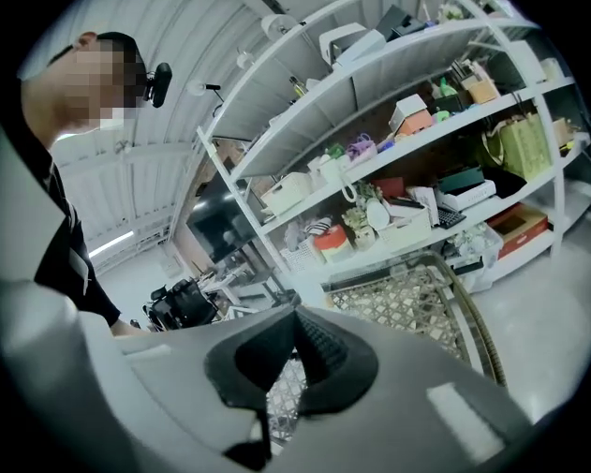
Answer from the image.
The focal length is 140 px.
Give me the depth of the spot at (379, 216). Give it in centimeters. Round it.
Around 54 centimeters.
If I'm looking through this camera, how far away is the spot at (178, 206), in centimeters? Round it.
Approximately 248 centimeters.
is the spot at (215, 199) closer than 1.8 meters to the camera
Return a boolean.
true
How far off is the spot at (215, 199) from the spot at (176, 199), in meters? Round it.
Just about 2.68 meters.
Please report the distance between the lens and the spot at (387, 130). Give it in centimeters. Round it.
About 81 centimeters.
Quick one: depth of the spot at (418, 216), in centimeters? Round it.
47 centimeters, roughly.
